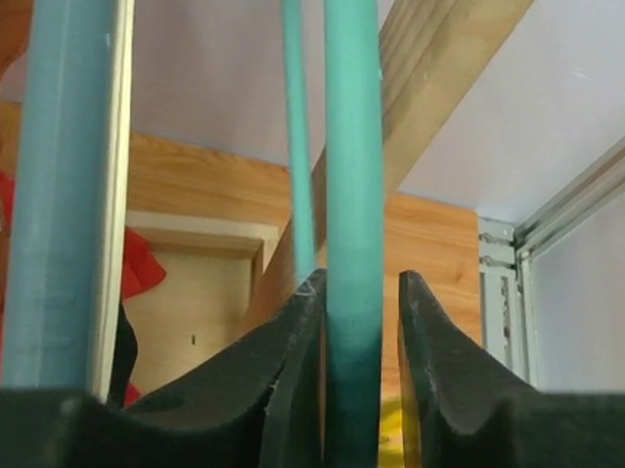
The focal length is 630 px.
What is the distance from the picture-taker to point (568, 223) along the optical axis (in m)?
0.67

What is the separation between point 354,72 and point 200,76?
1.549ft

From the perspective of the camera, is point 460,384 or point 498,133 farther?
point 498,133

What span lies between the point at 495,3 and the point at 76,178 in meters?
0.11

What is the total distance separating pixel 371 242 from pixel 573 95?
48.8 cm

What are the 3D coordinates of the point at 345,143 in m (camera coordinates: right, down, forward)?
(0.007, -0.017, 0.119)

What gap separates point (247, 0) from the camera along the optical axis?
48.5cm

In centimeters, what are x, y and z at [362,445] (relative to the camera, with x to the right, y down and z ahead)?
(1.0, 3.9, 11.6)

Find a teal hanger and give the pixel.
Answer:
[349,78]

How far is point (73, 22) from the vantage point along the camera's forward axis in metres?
0.10

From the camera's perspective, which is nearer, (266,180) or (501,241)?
(266,180)

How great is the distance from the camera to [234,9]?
1.617 feet

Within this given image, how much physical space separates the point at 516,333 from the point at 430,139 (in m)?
0.54

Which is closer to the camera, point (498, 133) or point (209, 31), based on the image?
point (209, 31)

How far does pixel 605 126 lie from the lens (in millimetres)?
565

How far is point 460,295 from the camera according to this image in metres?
0.66

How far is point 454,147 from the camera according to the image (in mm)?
620

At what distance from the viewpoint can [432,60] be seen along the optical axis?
175 mm
